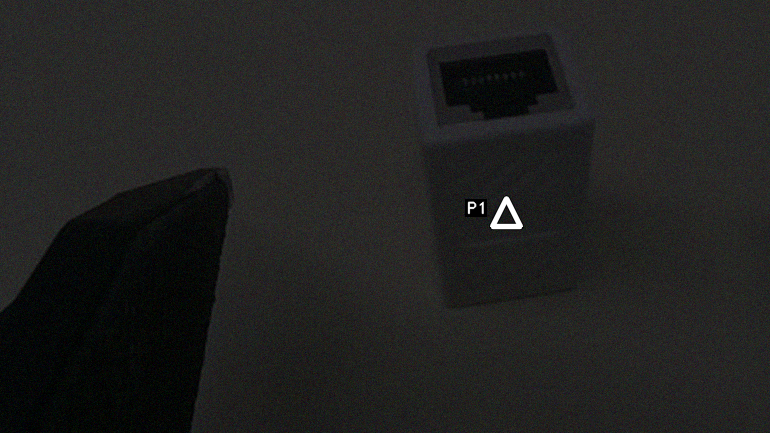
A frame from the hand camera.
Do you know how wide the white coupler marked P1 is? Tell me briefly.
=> The white coupler marked P1 has a width of 2.0 centimetres.
